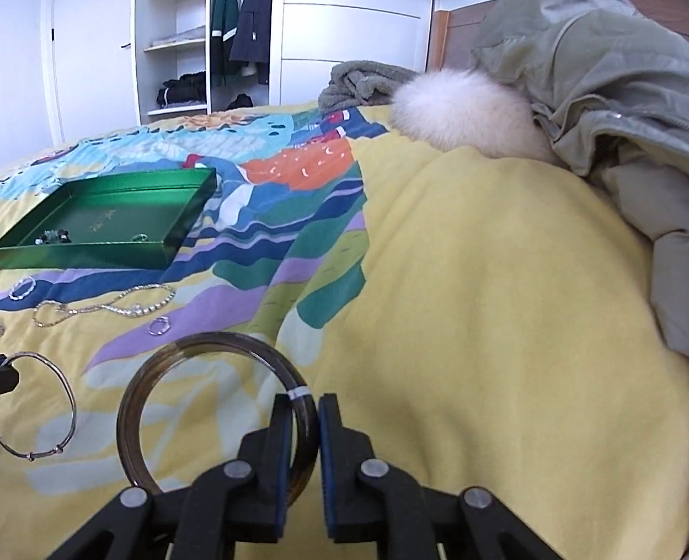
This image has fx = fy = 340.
Operator: does point 468,460 exceed 5 cm in distance from the camera
Write 1 for yes and 0 for no.
Robot: 1
Operator: In terms of depth, which comes first from the camera: point 290,342 or point 375,490?
Robot: point 375,490
Operator: how far away is point 196,215 from the camera in this shot
I need it in centimetres.
Robot: Roughly 39 cm from the viewpoint.
Operator: If I'm looking through this camera, how far away is point 387,246? I need it in centimetres.
Robot: Looks like 20 cm.
Operator: Work out how far point 288,96 is from the camera's viewpoint. I need it in centimetres.
Robot: Looks like 145 cm.
Operator: What distance is point 532,264 from the camera at? I need it in centimetres.
Robot: Maybe 15 cm.
Operator: what is distance between point 387,246 and point 375,490
I need it in centimetres.
Robot: About 15 cm apart.
